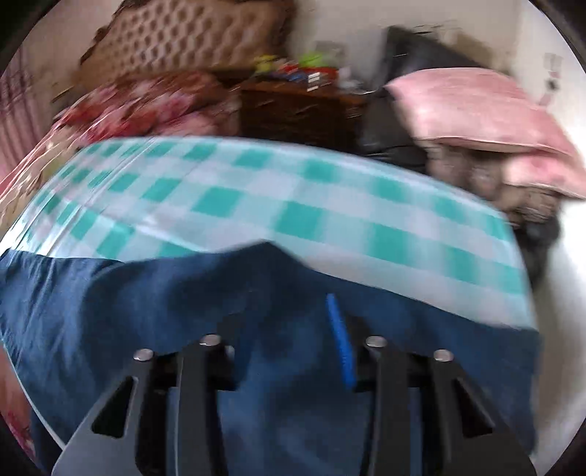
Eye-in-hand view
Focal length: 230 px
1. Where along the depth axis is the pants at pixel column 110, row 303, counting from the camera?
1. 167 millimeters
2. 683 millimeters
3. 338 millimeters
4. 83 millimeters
1
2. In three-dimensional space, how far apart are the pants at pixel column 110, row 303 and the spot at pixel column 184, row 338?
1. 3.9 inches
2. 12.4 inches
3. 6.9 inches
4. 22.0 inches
1
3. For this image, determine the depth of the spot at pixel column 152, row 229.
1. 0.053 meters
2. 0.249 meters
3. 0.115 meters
2
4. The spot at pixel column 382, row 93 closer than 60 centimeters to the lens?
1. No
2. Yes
1
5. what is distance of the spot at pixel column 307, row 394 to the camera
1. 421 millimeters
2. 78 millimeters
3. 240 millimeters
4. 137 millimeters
4
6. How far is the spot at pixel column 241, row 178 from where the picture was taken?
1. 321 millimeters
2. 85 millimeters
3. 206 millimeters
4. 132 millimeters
1
